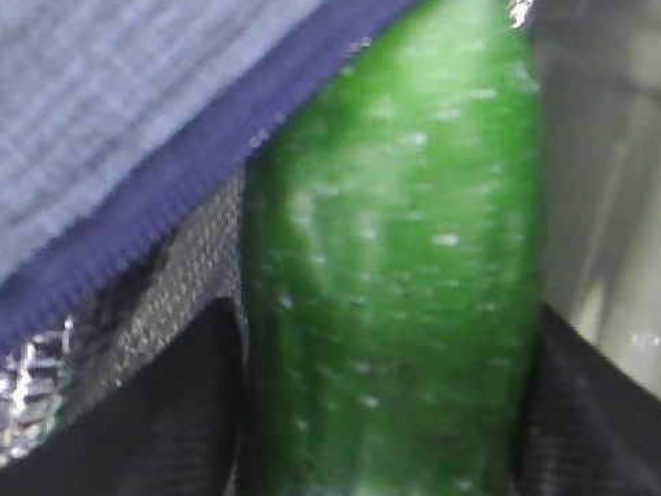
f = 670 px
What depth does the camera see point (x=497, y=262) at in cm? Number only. 8.7
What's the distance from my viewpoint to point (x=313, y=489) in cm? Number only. 9.6
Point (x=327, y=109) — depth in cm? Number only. 8.3
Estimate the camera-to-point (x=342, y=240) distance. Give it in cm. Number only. 8.5
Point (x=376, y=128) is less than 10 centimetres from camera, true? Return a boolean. true
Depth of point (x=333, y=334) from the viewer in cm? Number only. 8.8
